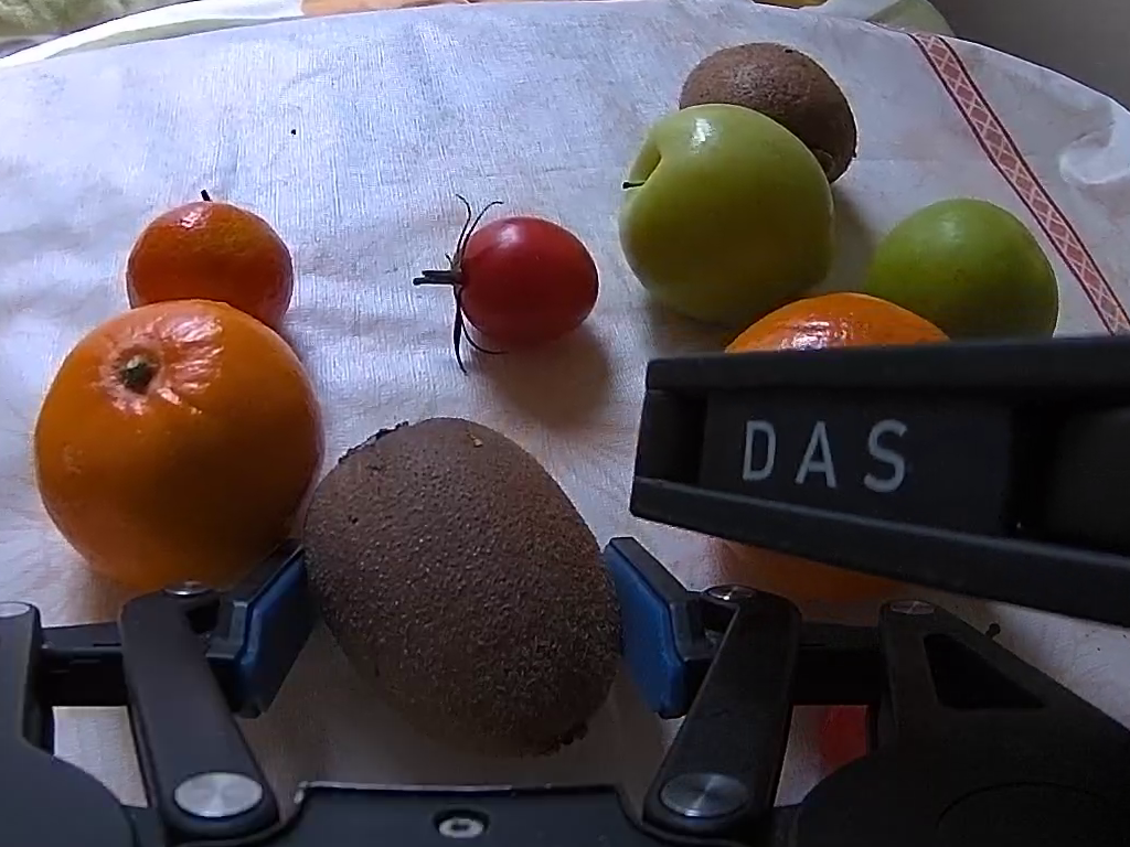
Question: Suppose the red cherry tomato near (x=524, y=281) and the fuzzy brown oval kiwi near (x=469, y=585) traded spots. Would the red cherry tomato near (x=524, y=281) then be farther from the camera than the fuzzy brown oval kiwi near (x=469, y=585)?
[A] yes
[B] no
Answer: B

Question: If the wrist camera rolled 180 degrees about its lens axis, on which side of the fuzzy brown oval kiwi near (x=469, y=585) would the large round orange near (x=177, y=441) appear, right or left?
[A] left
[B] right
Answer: B

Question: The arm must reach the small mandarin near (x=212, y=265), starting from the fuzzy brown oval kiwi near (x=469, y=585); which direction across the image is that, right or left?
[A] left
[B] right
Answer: A

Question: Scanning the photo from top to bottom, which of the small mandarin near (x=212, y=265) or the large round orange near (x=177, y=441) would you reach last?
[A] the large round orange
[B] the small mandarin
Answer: A

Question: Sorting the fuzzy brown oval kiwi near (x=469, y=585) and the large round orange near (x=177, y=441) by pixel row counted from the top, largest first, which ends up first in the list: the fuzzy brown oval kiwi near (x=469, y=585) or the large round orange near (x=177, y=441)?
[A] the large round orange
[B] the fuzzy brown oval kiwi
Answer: B

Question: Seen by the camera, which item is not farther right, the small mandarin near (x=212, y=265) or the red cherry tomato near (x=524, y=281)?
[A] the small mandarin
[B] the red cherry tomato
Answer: A

